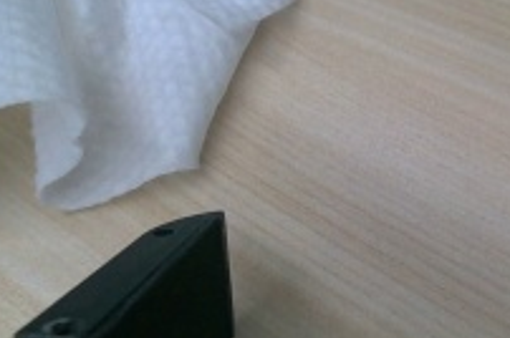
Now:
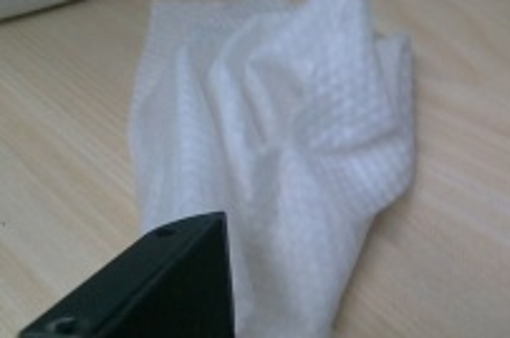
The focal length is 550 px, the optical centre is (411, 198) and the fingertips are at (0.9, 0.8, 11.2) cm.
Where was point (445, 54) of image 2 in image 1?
out of view
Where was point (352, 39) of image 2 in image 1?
out of view
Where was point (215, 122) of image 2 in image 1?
out of view
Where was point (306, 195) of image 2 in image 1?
[158, 8]
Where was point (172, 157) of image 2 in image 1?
out of view
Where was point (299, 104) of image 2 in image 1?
out of view
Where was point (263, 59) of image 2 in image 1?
out of view
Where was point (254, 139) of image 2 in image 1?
out of view
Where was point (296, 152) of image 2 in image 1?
out of view
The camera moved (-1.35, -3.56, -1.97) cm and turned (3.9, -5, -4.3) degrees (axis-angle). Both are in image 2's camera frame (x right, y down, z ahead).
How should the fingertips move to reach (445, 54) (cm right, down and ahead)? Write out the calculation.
Match in image 1: out of view, so can't triangulate
Depth ≈ 18.9 cm
Right of the camera = (x - centre x) · depth / focal length = (445 - 411) · 18.9 / 550 = 1.2 cm
Down from the camera = (y - centre y) · depth / focal length = (54 - 198) · 18.9 / 550 = -4.9 cm
Offset = (right, down, depth) - fingertips = (1.2, -4.9, 18.9) - (0.9, 0.8, 11.2) = (0.3, -5.7, 7.7) cm
Between the fingers? no
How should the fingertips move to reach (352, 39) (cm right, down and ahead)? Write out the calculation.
Match in image 1: out of view, so can't triangulate
Depth ≈ 15.0 cm
Right of the camera = (x - centre x) · depth / focal length = (352 - 411) · 15.0 / 550 = -1.6 cm
Down from the camera = (y - centre y) · depth / focal length = (39 - 198) · 15.0 / 550 = -4.3 cm
Offset = (right, down, depth) - fingertips = (-1.6, -4.3, 15.0) - (0.9, 0.8, 11.2) = (-2.5, -5.1, 3.8) cm
Between the fingers? no
